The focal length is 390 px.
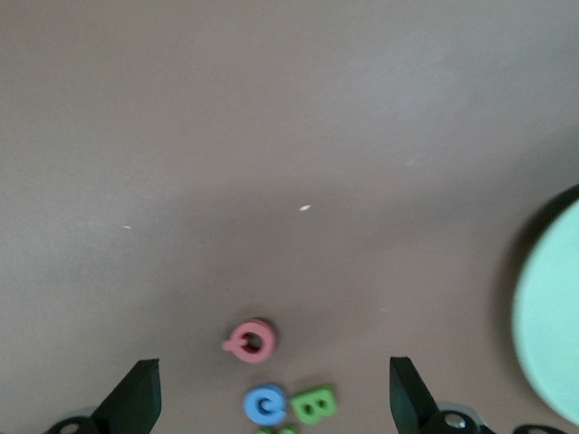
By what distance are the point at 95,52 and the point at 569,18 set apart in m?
0.32

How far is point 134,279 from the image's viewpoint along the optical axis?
298 mm

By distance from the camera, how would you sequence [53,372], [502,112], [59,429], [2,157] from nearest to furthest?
[59,429] → [502,112] → [2,157] → [53,372]

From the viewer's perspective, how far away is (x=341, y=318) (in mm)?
292

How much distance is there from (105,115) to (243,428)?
0.26 metres

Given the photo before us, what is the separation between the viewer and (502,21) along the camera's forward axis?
25.5 centimetres

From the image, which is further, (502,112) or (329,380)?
(329,380)

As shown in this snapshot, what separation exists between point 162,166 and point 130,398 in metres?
0.19

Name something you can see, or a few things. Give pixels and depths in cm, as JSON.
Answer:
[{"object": "pale green plate", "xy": [575, 301], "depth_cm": 27.5}]

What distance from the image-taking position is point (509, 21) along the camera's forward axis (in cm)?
25.5

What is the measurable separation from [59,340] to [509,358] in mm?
350

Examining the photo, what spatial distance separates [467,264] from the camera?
28.0 centimetres

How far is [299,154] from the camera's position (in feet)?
0.91

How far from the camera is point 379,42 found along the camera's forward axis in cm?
26.3

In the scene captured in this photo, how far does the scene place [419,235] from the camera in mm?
279

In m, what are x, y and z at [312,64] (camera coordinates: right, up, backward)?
(0.016, 0.104, -0.268)

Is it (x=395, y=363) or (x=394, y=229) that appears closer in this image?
(x=395, y=363)

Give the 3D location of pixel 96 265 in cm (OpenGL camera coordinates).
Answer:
(-14.7, -3.7, -29.9)
